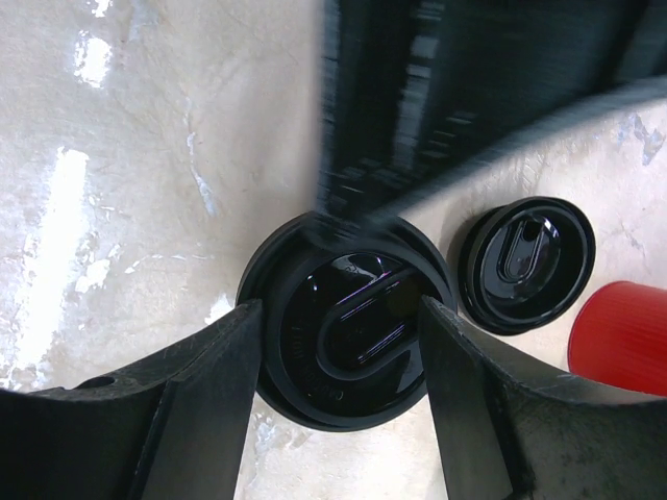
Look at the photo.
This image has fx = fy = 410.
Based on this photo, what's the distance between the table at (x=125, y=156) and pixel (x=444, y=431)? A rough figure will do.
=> 0.20 m
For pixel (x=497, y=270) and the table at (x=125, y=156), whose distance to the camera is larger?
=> Pixel (x=497, y=270)
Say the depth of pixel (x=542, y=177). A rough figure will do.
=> 0.30 m
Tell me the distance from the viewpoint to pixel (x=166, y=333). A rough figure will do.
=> 0.23 m
